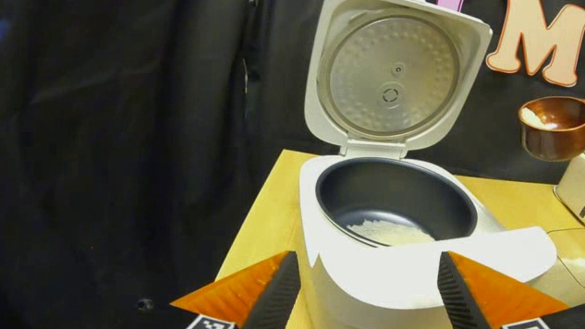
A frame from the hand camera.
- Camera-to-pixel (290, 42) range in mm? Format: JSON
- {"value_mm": 673}
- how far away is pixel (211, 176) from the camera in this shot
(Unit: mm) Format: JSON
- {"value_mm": 756}
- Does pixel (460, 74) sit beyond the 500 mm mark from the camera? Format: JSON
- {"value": false}
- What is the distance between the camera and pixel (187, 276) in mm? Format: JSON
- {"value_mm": 784}
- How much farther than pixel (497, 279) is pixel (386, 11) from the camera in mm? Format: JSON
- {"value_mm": 179}
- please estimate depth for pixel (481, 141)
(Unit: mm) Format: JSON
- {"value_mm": 701}
